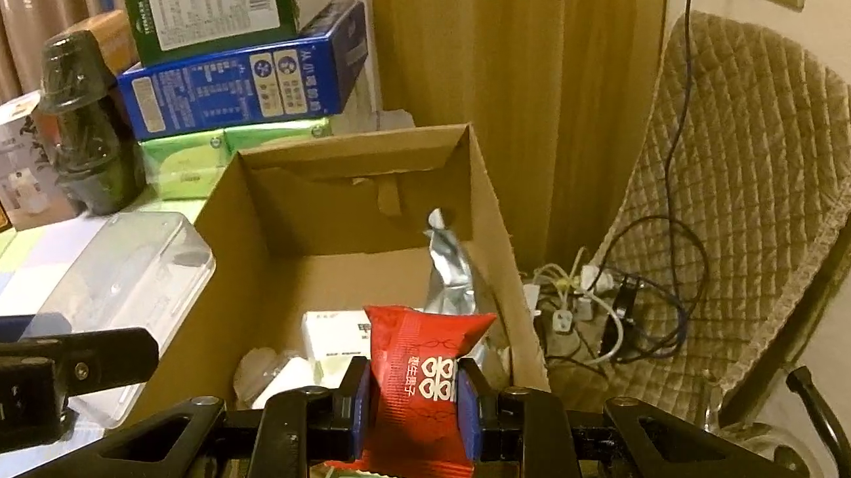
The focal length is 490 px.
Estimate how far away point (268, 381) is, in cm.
34.7
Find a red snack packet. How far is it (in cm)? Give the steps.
Position in the image: (415, 349)
Opposite edges: (403, 477), (429, 313)
Apparent size = sqrt((429 - 403)**2 + (477 - 313)**2) = 166 px
True size ~ 4.8 cm
Distance = focal length * true size / apparent size = 490 * 4.8 / 166 = 14.2 cm
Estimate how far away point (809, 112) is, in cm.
38.6
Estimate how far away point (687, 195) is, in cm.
63.0
